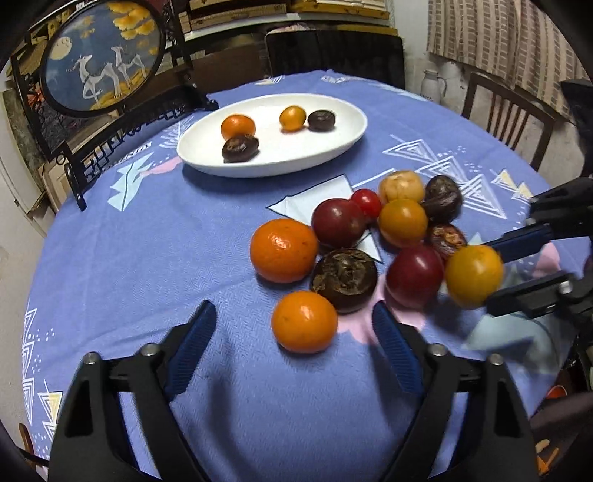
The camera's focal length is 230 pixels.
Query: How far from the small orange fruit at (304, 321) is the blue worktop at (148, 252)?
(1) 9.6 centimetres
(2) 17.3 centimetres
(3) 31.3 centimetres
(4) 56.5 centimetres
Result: (2) 17.3 centimetres
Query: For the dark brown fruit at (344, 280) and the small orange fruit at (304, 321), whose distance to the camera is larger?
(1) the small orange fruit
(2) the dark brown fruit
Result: (2) the dark brown fruit
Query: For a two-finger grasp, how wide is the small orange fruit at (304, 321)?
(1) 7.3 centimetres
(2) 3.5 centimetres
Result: (2) 3.5 centimetres
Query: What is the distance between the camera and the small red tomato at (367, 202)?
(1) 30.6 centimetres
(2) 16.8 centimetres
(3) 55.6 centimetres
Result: (2) 16.8 centimetres
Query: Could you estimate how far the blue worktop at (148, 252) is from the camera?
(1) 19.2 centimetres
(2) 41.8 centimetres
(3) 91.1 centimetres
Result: (1) 19.2 centimetres
